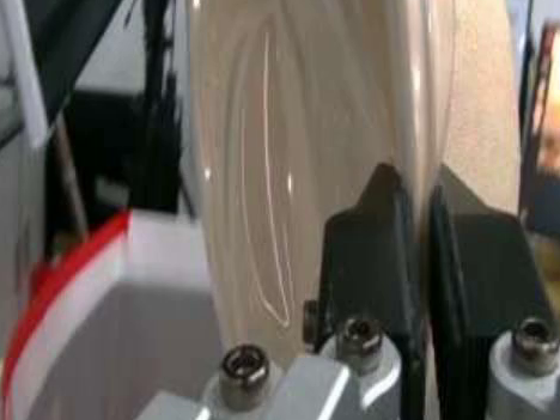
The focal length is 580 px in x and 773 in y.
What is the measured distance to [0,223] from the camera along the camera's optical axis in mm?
2002

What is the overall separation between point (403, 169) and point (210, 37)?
12.1 centimetres

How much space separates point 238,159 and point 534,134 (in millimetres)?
1070

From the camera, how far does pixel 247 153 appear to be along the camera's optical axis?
214 mm

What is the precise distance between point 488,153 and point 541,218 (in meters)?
1.104

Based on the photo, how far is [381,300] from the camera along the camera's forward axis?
0.099 m

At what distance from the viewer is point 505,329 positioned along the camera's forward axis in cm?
9.2

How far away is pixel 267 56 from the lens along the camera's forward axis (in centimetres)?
20.6

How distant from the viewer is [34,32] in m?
1.143

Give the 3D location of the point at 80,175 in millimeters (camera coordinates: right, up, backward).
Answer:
(-824, 113, -2583)

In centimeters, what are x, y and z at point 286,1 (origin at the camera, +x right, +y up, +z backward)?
(0.3, 5.3, -19.7)

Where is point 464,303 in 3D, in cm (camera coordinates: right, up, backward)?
(3.2, -1.2, -9.7)

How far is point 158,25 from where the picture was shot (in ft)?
5.929

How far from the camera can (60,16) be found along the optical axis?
1.171m

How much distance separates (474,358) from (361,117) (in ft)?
0.271

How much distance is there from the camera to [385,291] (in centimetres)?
10.0

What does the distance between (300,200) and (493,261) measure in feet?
0.322

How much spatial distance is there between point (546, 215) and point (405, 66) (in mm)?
1138
